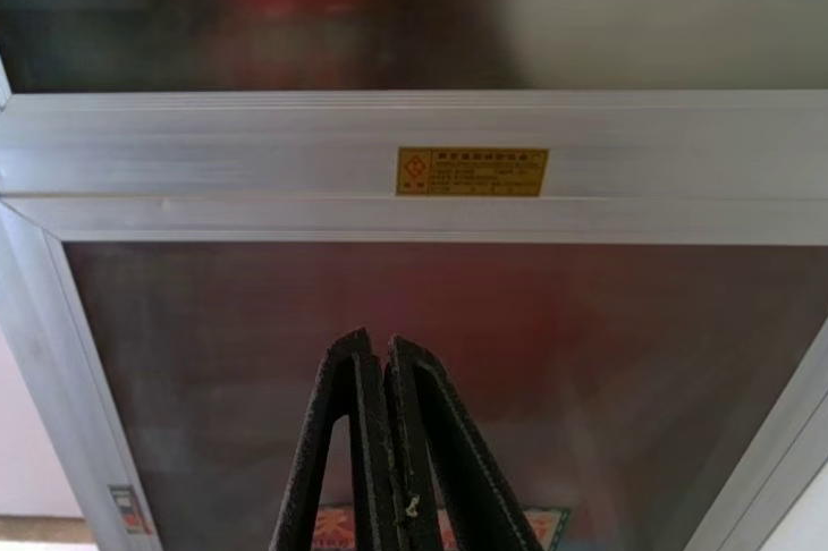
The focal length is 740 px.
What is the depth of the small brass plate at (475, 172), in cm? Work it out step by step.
Physical size ≈ 8.8 cm
Edges: (396, 172), (546, 172)
Size in the image = 546 - 396 = 150 px
Distance = focal length * physical size / size in the image = 740 * 8.8 / 150 = 43.4 cm
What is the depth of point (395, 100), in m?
0.408
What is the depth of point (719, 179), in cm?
42.4
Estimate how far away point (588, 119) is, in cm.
40.6
